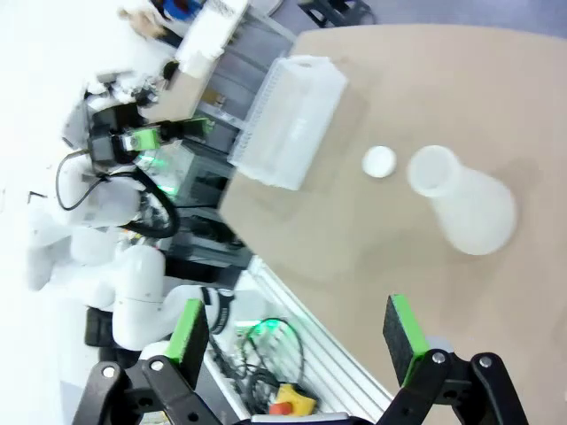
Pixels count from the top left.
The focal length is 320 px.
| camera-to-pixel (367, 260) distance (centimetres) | 49 |
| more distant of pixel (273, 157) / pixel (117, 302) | pixel (273, 157) |
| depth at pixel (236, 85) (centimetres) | 330 |
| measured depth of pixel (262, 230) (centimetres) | 73 |
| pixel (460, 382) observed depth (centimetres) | 9 |
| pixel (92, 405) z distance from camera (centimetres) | 8 |
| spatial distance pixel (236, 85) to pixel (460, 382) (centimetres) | 359 |
